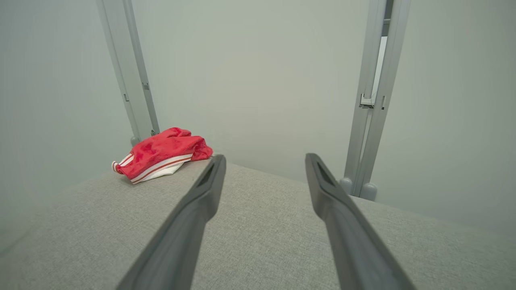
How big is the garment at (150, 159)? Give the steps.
True span ≈ 19.4 cm
Opposite edges: (119, 173), (201, 137)
Apparent span = √((201 − 119)² + (173 − 137)²) = 90 px
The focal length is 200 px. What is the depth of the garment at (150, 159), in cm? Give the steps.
Distance from the camera = focal length × true span / apparent span = 200 × 19.4 / 90 = 43.1 cm
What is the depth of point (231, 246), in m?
0.25
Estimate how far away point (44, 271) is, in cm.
22.6
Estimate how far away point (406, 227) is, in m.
0.28
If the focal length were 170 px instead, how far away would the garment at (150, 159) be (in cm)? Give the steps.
Distance from the camera = focal length × true span / apparent span = 170 × 19.4 / 90 = 36.6 cm
